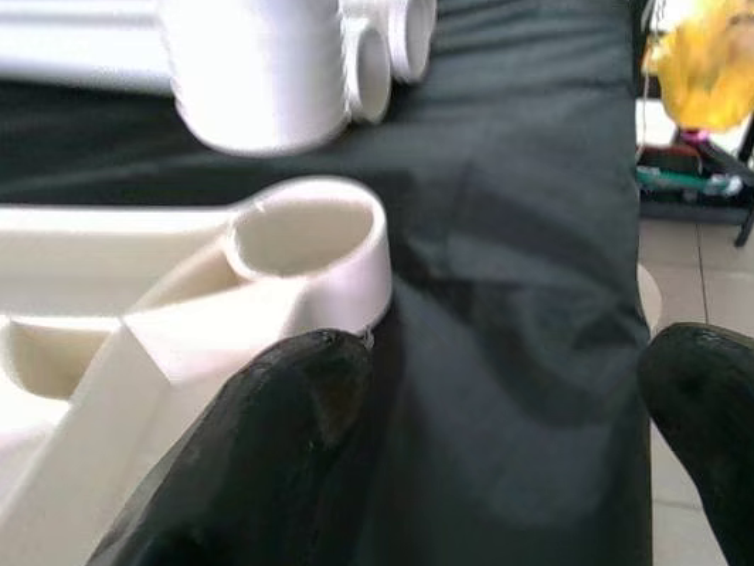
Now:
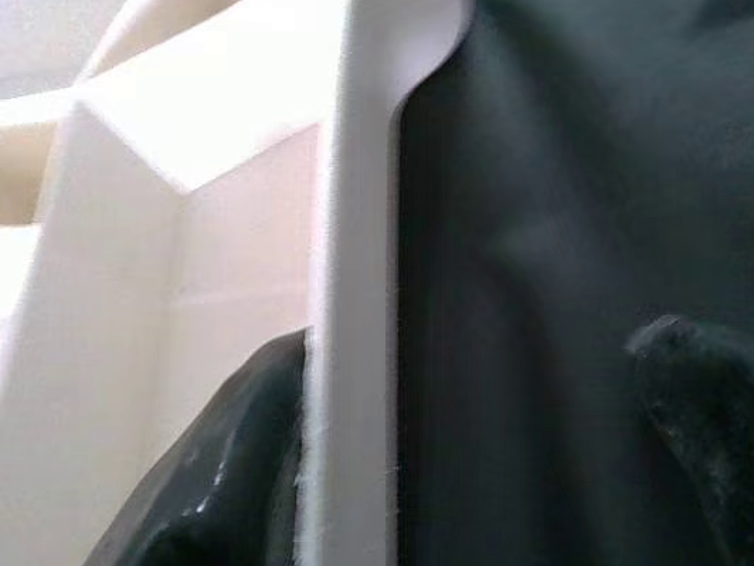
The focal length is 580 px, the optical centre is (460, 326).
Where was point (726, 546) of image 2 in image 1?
on the gripper
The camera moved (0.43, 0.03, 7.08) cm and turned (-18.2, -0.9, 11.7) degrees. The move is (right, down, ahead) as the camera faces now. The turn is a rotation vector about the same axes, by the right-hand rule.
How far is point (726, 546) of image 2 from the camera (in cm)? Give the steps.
Same point in image 1: it moves with the camera, so can't triangulate
Depth by eye ≈ 7.5 cm
